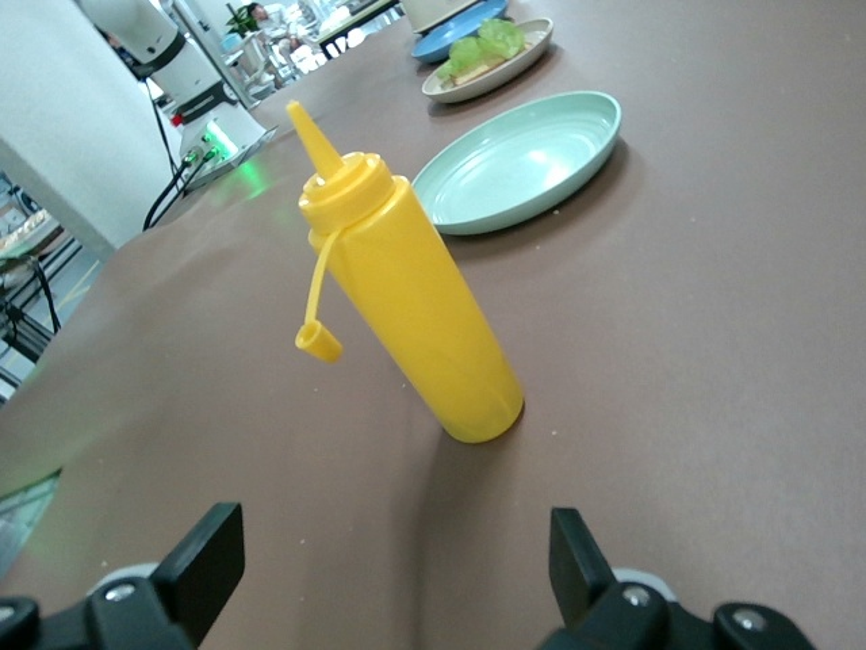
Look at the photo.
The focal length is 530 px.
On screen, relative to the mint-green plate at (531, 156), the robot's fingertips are lower.
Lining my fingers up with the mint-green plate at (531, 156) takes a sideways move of 10 cm right.
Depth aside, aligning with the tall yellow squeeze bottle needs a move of 1 cm left and 9 cm up.
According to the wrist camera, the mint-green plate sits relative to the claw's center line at 18 cm up.
